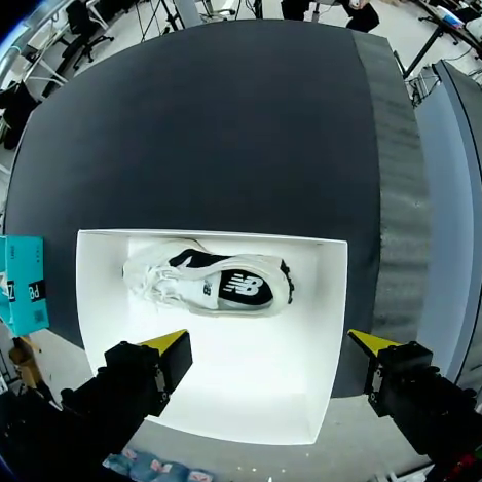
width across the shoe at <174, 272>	3.4 inches
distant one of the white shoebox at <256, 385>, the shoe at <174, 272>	the white shoebox
